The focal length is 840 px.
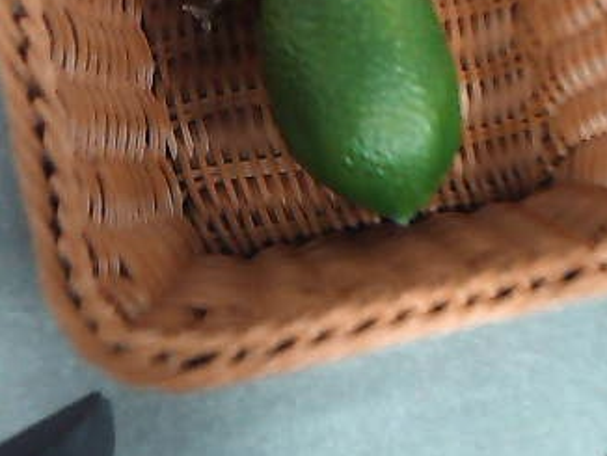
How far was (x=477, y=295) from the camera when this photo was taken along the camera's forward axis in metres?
0.229

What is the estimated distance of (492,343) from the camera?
0.292 meters

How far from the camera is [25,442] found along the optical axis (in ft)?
0.369

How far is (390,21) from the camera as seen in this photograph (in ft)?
0.795

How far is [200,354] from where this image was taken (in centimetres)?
22.5

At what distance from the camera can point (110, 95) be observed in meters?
0.262

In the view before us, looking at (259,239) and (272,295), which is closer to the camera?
(272,295)

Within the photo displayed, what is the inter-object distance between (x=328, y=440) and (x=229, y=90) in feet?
0.399

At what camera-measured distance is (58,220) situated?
0.751 ft

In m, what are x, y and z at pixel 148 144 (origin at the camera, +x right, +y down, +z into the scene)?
(-0.048, -0.027, 0.276)

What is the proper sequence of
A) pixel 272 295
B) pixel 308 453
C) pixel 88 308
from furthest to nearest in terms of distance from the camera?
1. pixel 308 453
2. pixel 272 295
3. pixel 88 308

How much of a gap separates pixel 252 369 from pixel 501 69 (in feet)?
0.476

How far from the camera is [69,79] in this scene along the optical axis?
0.241m

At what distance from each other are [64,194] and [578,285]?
139 mm

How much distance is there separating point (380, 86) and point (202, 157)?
74 millimetres

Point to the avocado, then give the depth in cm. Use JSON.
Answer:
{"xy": [362, 75], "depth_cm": 24.0}

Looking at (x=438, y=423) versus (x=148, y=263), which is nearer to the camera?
(x=148, y=263)

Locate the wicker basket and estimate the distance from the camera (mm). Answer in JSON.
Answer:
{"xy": [380, 302], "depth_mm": 228}

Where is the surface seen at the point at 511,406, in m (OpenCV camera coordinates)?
(0.072, 0.063, 0.290)
